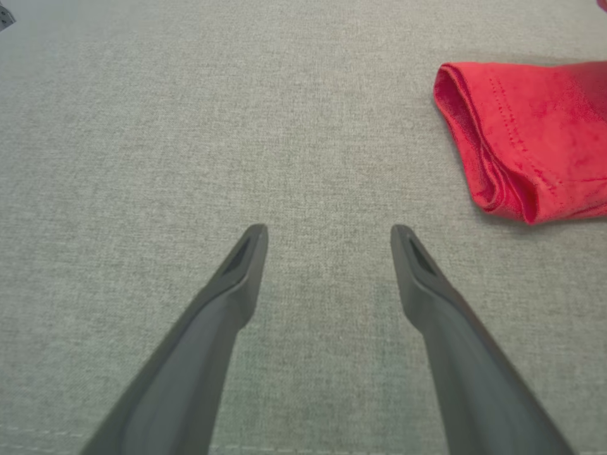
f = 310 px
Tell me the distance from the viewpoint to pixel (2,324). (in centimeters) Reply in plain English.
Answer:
From the viewpoint of this photo, pixel (2,324) is 12.6 centimeters away.
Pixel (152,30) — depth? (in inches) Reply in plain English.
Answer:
Pixel (152,30) lies at roughly 9.4 inches from the camera.
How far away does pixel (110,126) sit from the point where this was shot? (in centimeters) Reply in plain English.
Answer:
From the viewpoint of this photo, pixel (110,126) is 17.3 centimeters away.
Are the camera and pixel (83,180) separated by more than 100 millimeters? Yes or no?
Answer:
yes
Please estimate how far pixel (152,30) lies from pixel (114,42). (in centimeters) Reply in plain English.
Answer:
Straight-line distance, pixel (152,30) to pixel (114,42): 2.9 centimeters.
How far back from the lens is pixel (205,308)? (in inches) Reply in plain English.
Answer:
From the viewpoint of this photo, pixel (205,308) is 2.9 inches away.
